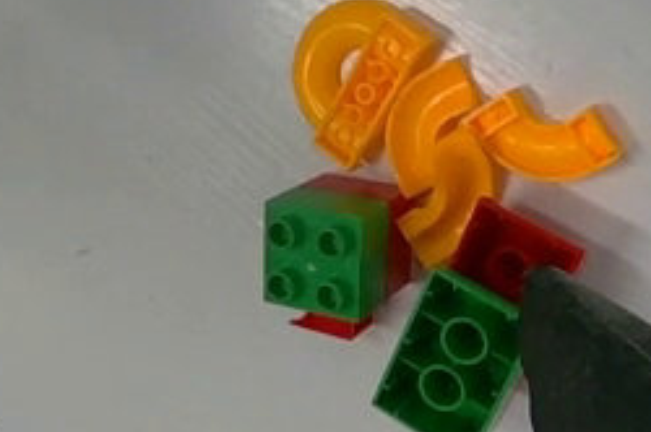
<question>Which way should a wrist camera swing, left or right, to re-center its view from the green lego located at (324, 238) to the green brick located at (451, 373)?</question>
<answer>right</answer>
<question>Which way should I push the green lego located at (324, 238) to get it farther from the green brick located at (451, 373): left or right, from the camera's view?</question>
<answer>left</answer>
